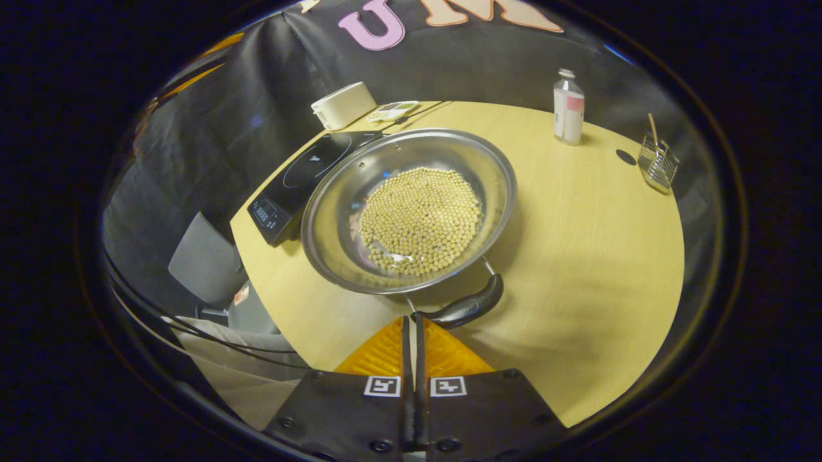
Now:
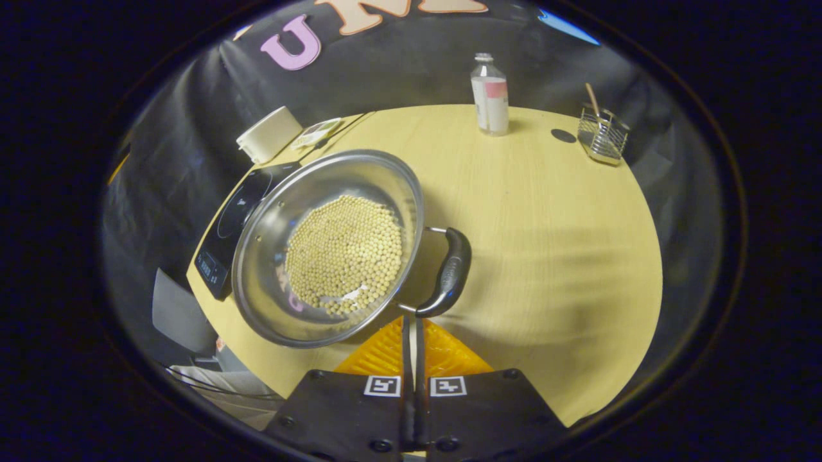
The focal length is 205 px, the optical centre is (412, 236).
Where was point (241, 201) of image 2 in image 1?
[315, 158]
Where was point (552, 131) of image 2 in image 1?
[617, 151]
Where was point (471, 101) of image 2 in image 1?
[549, 109]
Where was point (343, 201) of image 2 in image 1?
[431, 170]
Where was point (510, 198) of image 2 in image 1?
[576, 201]
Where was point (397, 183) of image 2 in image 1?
[489, 164]
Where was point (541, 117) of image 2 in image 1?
[609, 136]
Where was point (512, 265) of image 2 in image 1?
[572, 259]
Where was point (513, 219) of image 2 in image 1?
[577, 219]
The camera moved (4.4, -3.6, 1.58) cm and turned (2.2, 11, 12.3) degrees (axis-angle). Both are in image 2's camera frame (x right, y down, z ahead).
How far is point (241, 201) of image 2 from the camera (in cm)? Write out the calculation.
Same point in image 1: (315, 158)
Lens distortion: too large to triangulate
Depth: about 32.3 cm
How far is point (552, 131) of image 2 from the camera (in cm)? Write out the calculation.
Same point in image 1: (617, 151)
Lens distortion: too large to triangulate
Depth: about 32.8 cm
